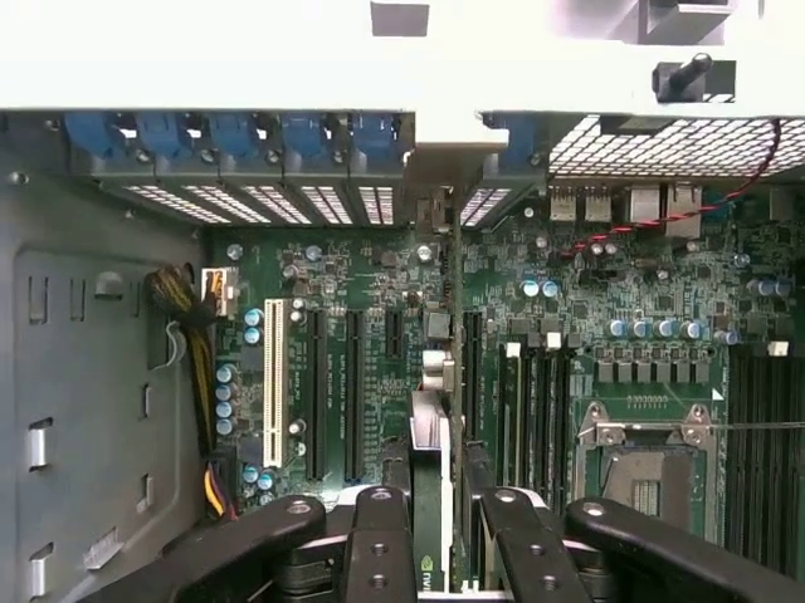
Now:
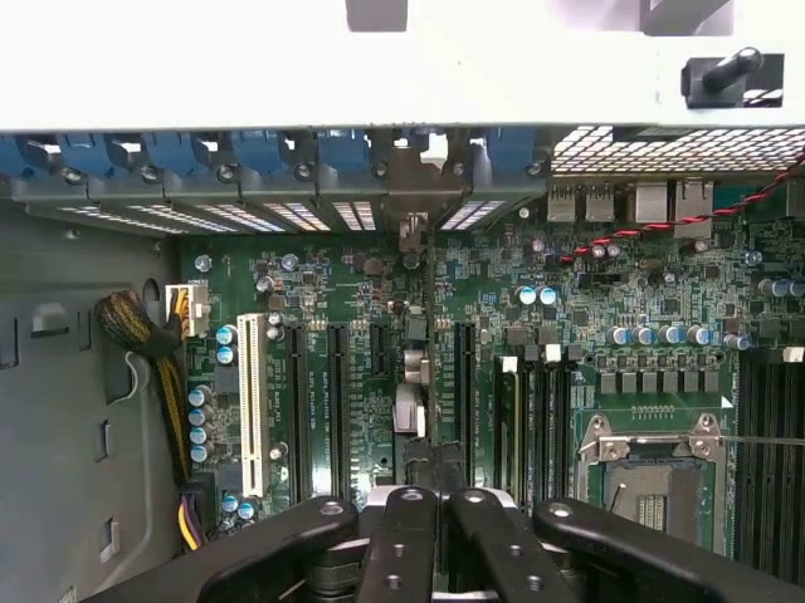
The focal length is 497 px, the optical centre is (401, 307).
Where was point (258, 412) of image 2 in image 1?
[280, 389]
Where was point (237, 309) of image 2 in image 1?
[263, 295]
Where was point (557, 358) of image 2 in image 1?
[557, 346]
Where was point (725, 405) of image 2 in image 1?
[715, 397]
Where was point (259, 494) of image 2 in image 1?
[278, 465]
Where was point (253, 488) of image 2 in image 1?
[273, 459]
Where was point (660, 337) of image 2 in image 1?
[654, 330]
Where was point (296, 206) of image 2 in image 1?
[328, 191]
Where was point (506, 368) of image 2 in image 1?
[510, 354]
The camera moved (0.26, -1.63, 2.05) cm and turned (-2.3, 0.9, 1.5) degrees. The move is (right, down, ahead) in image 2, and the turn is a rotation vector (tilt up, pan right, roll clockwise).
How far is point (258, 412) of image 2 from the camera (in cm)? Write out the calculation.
Same point in image 1: (280, 389)
Lens distortion: small
Corrected for the turn = (280, 389) rotated by (2.3, -0.9, -1.5) degrees = (274, 372)
Parallax in y = 372 - 412 = -40 px
Pixels from centre = 372 - 307 = 65 px
Depth = (focal length * move down - pixels from centre * move ahead) / parallax = (497 * (-1.63) - 65 * 2.05) / (-40) = (-810.11 - 133.25) / (-40) = -943.36 / (-40) = 23.6 cm
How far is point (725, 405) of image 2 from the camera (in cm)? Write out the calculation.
Same point in image 1: (715, 397)
Lens distortion: small
Corrected for the turn = (715, 397) rotated by (2.3, -0.9, -1.5) degrees = (704, 368)
Parallax in y = 368 - 405 = -37 px
Pixels from centre = 368 - 307 = 61 px
Depth = (focal length * move down - pixels from centre * move ahead) / parallax = (497 * (-1.63) - 61 * 2.05) / (-37) = (-810.11 - 125.05) / (-37) = -935.16 / (-37) = 25.3 cm
